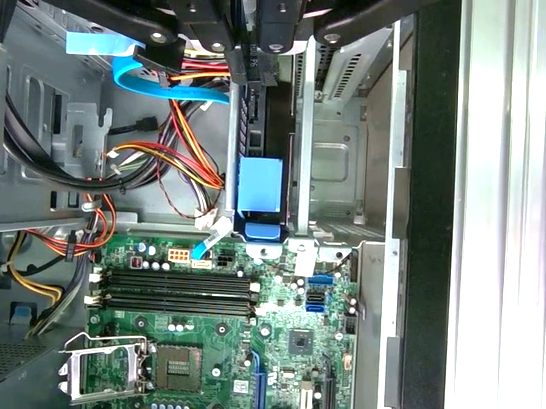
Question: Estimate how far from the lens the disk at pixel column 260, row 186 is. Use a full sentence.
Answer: The depth of the disk at pixel column 260, row 186 is 16.3 cm.

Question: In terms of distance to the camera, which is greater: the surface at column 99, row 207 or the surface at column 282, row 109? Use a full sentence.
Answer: Of the surface at column 99, row 207 and the surface at column 282, row 109, the one farther from the camera is the surface at column 99, row 207.

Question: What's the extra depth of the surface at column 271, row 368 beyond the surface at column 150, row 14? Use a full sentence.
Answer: The offset in depth of the surface at column 271, row 368 relative to the surface at column 150, row 14 is 20.6 cm.

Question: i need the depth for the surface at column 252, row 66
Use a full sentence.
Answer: Measured from the camera, the surface at column 252, row 66 is 14.2 cm away.

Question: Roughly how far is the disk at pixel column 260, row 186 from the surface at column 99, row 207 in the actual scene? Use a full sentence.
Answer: Taking depth into account, the disk at pixel column 260, row 186 and the surface at column 99, row 207 are 19.3 cm apart.

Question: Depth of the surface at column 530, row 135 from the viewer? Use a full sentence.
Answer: The distance from the camera to the surface at column 530, row 135 is 31.2 cm.

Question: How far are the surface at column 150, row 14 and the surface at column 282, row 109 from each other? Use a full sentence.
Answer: From the surface at column 150, row 14 to the surface at column 282, row 109 it is 8.3 cm.

